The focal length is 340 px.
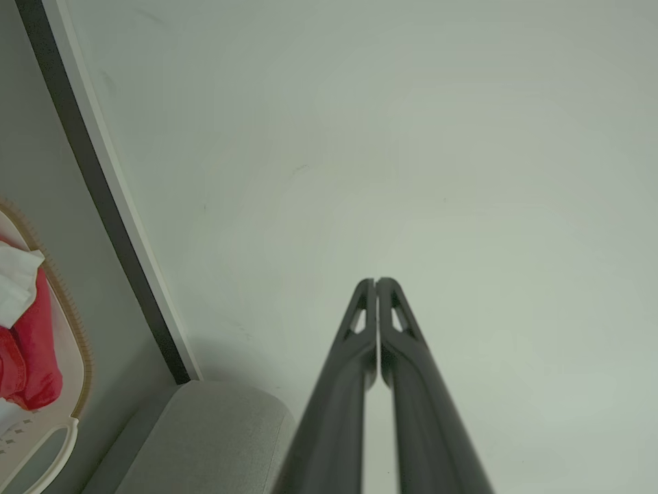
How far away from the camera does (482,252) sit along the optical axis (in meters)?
0.596

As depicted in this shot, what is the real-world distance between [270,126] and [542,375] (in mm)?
794

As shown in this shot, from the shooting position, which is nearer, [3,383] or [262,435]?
[3,383]

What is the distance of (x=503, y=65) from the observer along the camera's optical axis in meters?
0.451

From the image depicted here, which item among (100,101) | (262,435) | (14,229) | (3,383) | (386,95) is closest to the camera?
(3,383)

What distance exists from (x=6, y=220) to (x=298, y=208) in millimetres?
367

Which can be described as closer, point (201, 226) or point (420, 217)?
point (420, 217)

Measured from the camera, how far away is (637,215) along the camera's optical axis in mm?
514

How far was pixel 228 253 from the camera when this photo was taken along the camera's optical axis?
2.205ft

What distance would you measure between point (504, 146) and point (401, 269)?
0.277 metres

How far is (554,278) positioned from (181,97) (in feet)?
2.364

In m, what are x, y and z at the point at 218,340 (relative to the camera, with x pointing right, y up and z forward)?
(-0.254, -0.218, 0.801)

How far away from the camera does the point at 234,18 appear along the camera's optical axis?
47.7cm

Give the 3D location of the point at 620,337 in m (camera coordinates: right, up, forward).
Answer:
(0.632, -0.197, 0.637)

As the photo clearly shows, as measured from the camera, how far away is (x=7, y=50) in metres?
0.494

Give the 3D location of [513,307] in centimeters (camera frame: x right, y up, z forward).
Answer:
(37.9, -12.5, 64.5)

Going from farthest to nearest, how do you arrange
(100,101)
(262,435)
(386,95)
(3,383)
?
(262,435) > (100,101) > (386,95) > (3,383)

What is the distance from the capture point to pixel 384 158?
21.24 inches

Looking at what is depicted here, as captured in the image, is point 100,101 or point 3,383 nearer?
point 3,383

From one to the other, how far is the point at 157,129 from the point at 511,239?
0.626 m

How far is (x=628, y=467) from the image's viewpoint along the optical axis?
0.845m

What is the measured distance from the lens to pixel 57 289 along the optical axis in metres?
0.412

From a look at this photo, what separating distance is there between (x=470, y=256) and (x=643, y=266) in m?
0.331
